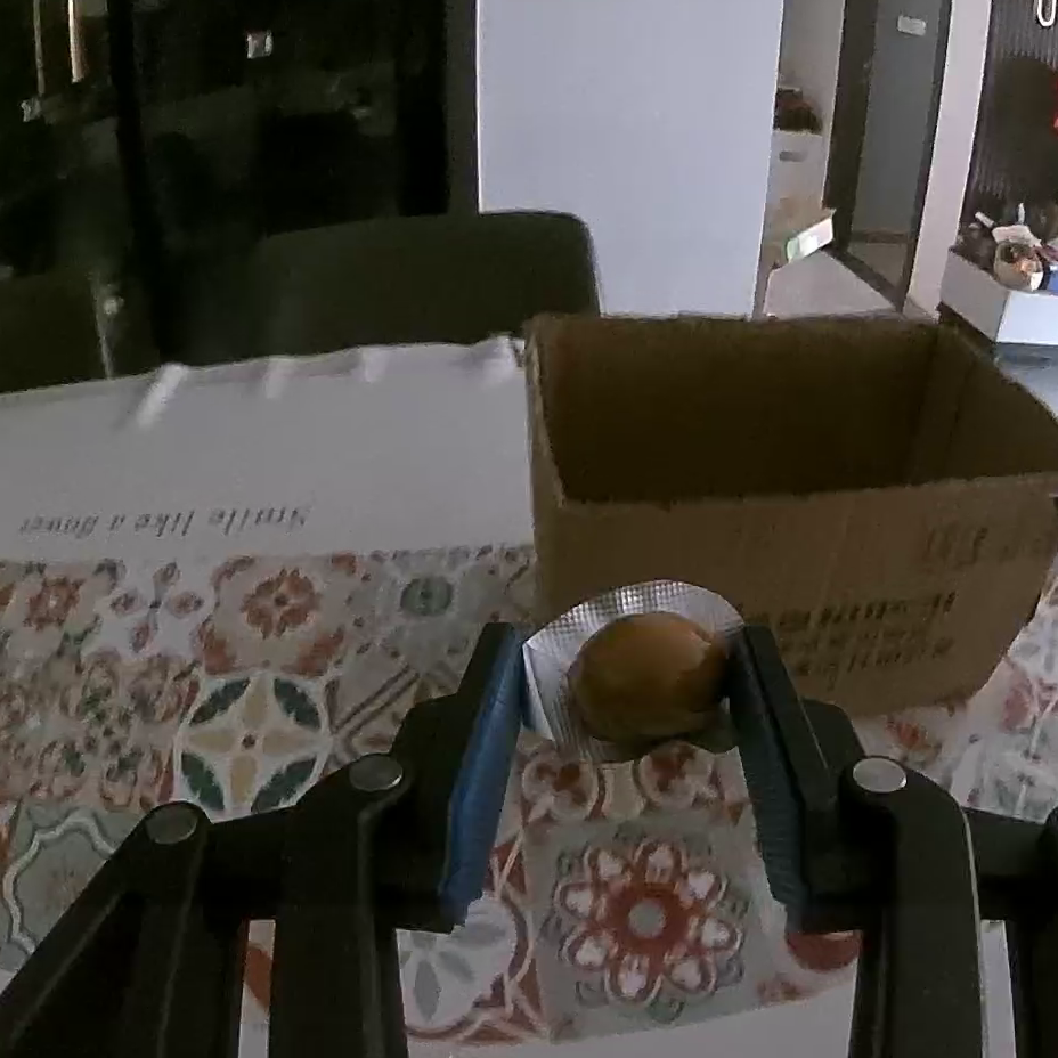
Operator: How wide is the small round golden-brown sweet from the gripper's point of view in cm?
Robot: Something like 2.5 centimetres.
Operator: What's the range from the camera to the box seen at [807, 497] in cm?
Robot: The camera is 22.3 centimetres from the box seen at [807, 497].
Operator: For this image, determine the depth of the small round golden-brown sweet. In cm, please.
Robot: Roughly 11.0 centimetres.
